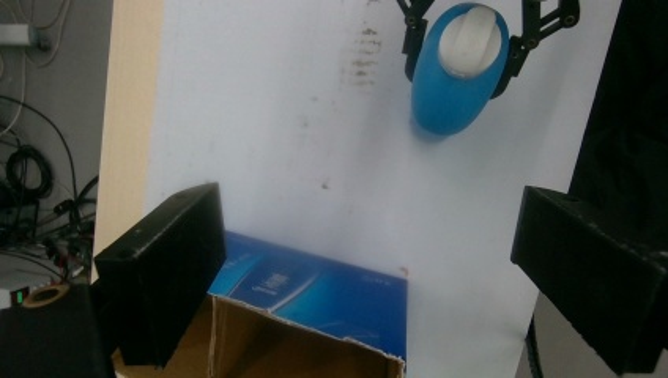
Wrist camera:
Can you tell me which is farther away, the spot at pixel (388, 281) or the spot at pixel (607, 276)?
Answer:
The spot at pixel (388, 281), I'd say.
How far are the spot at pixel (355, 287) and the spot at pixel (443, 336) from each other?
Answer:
About 5.4 inches, straight-line.
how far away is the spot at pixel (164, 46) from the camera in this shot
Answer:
Its depth is about 17.0 inches.
